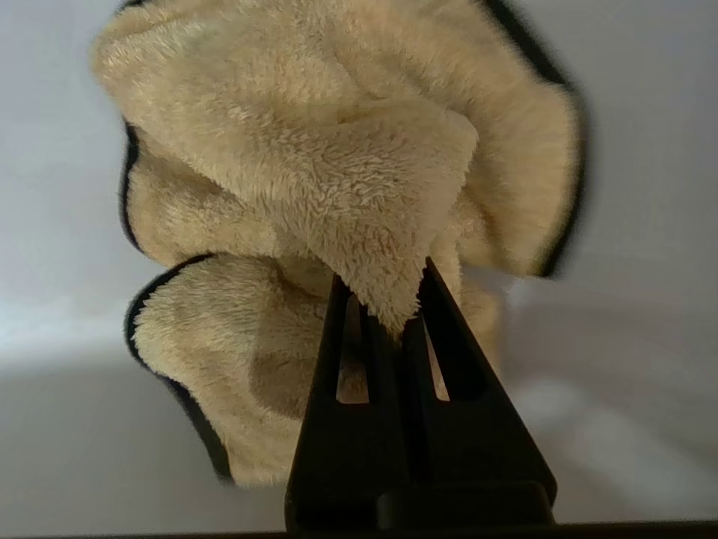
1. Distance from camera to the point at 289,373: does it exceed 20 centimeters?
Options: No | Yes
No
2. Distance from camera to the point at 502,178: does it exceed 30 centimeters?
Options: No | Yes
No
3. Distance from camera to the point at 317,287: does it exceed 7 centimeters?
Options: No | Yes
Yes
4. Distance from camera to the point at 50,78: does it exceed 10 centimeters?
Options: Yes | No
Yes
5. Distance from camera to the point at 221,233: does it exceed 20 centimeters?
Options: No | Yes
No
